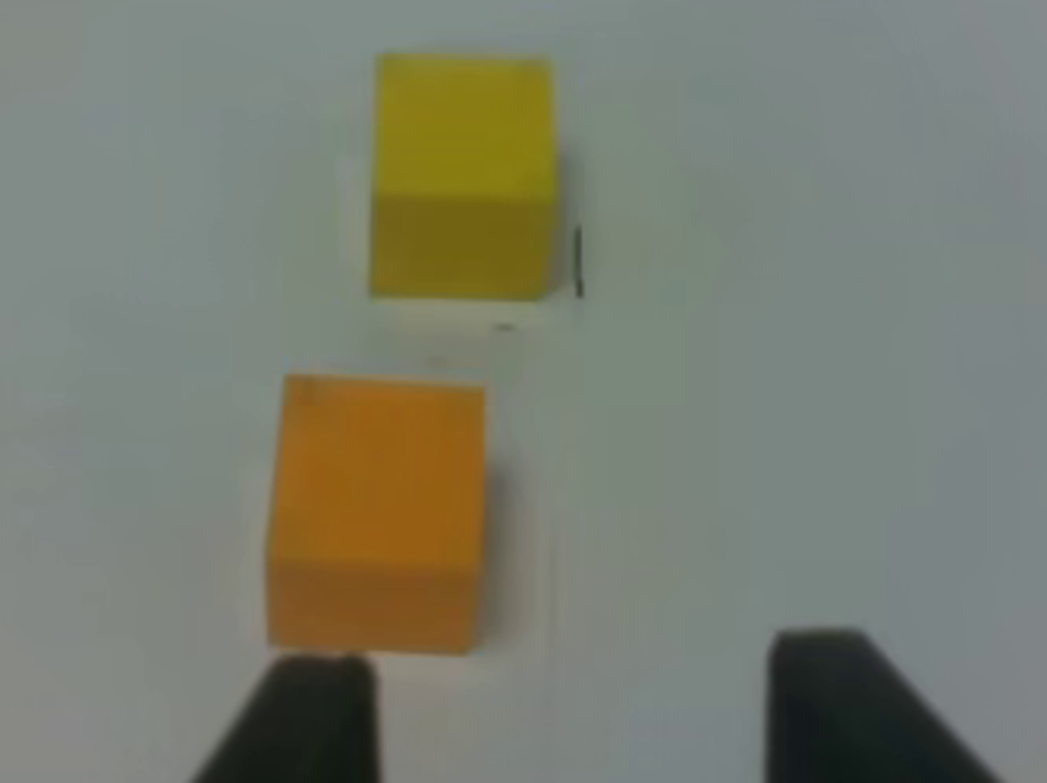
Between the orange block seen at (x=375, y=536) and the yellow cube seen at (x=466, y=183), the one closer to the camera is the orange block.
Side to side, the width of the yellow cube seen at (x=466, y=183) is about 4.0 cm.
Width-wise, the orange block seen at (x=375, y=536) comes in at 4.0 cm.
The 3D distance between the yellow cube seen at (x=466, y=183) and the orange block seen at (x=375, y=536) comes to 9.0 cm.
